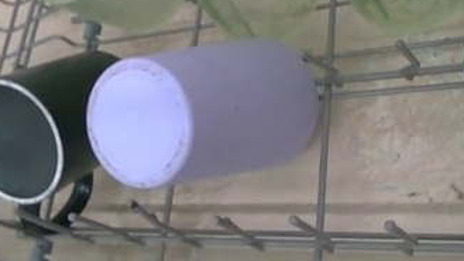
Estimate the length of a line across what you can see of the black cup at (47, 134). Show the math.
Real size ≈ 7.7 cm
Edge pixels: (29, 68), (63, 187)
Apparent size = sqrt((63 - 29)^2 + (187 - 68)^2) = 124 px
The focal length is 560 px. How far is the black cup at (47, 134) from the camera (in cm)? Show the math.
Distance from the camera = focal length * real size / apparent size = 560 * 7.7 / 124 = 34.8 cm
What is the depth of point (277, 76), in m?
0.31
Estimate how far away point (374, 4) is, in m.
0.31
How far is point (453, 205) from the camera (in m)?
0.33
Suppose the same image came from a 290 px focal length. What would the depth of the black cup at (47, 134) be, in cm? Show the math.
Distance from the camera = focal length * real size / apparent size = 290 * 7.7 / 124 = 18.0 cm
